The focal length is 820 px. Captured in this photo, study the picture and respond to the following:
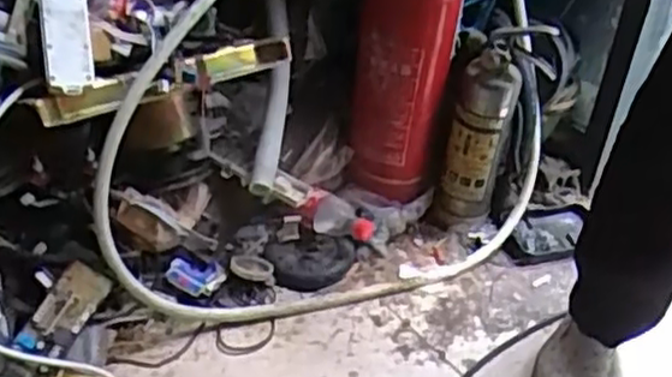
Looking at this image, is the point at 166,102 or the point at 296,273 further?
the point at 296,273

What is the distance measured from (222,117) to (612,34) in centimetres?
68.6

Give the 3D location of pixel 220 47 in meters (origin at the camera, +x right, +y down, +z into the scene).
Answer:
(-0.158, -0.195, 1.148)

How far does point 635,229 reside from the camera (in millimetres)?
1062

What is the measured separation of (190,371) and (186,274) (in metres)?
0.152

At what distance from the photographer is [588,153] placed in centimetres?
147.3

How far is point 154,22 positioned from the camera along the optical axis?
45.53 inches

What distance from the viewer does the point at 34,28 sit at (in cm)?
101.6

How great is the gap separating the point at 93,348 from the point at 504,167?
0.702 metres

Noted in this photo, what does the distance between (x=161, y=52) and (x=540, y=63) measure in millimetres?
549

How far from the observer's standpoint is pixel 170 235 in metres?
1.157

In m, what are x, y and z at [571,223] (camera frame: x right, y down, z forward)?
(0.398, 0.060, 1.368)

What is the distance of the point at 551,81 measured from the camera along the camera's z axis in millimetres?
1258

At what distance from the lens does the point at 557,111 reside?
55.78 inches

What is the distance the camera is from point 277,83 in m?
1.192

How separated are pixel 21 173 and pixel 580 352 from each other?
786 millimetres

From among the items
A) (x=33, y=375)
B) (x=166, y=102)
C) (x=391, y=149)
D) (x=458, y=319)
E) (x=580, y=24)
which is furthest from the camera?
(x=580, y=24)

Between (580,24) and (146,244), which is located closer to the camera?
(146,244)

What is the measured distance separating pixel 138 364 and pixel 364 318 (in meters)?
0.312

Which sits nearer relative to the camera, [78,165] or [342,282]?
[78,165]

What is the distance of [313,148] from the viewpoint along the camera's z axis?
4.338 feet

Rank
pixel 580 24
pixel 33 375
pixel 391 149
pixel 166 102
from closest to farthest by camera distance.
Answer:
pixel 33 375 → pixel 166 102 → pixel 391 149 → pixel 580 24

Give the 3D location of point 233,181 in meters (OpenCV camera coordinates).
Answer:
(-0.148, -0.010, 1.212)
